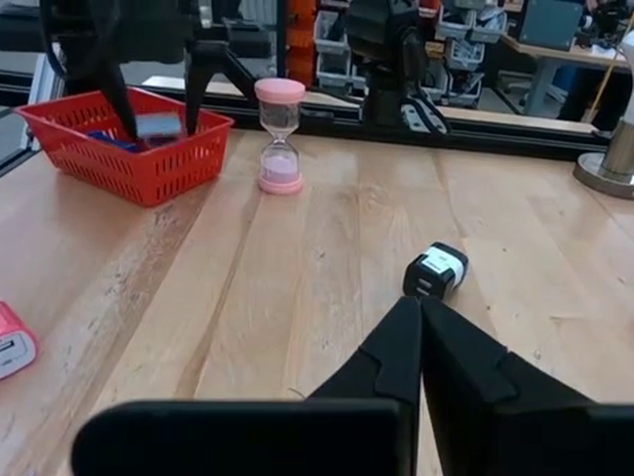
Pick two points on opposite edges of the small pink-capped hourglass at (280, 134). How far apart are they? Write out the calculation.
Real span ≈ 10.5 cm
Opposite edges: (280, 78), (280, 193)
Apparent span = 193 - 78 = 115 px
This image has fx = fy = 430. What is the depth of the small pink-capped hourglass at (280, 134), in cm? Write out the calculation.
Depth = focal length · real span / apparent span = 430 · 10.5 / 115 = 39.3 cm
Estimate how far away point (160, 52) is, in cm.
28.4
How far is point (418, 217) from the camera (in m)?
0.414
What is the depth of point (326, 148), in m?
0.521
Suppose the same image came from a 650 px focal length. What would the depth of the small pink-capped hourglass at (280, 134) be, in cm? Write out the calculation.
Depth = focal length · real span / apparent span = 650 · 10.5 / 115 = 59.3 cm
